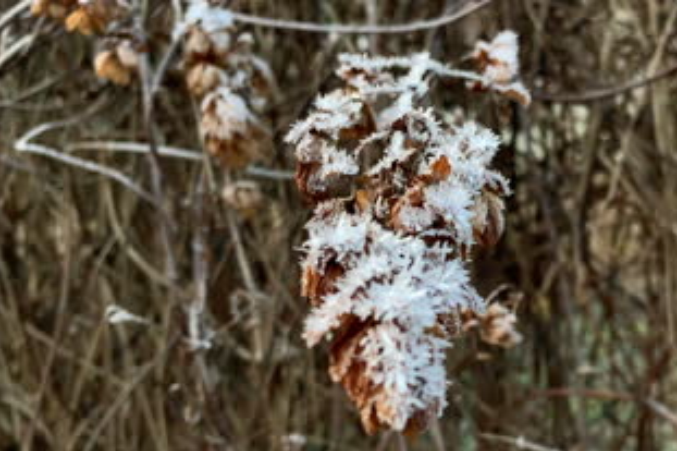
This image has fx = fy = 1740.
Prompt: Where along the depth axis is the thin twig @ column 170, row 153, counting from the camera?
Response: Around 0.617 m.

